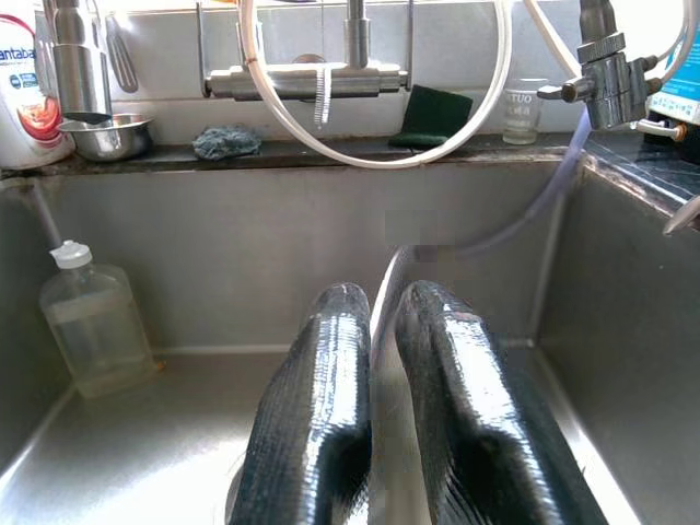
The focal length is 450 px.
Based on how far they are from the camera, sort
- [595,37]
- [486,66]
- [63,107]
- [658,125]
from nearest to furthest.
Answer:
[63,107] → [595,37] → [658,125] → [486,66]

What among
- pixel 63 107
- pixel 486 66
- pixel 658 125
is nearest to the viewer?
pixel 63 107

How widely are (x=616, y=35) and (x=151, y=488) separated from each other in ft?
1.58

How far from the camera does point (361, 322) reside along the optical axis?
7.7 cm

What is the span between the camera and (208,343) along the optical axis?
52.2cm

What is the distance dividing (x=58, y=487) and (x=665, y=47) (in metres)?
0.58

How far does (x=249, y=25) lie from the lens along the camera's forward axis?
1.200 ft

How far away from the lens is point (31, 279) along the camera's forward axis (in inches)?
16.31

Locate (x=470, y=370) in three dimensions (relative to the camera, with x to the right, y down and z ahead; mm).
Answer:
(17, 16, 62)

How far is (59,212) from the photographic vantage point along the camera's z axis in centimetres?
43.9

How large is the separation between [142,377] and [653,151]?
558mm

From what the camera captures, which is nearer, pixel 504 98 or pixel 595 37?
pixel 595 37

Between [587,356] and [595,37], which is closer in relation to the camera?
[595,37]

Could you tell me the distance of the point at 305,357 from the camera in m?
0.07

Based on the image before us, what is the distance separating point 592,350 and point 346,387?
15.46 inches

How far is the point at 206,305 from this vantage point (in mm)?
500

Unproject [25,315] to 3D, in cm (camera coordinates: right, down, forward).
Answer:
(-31.2, 5.1, 40.8)

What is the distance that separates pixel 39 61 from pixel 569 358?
58.8cm

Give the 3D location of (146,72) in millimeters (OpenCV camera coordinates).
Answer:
(-211, -192, 436)

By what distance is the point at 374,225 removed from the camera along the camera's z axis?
448mm

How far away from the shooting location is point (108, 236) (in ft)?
1.51

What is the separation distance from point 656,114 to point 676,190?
142 millimetres
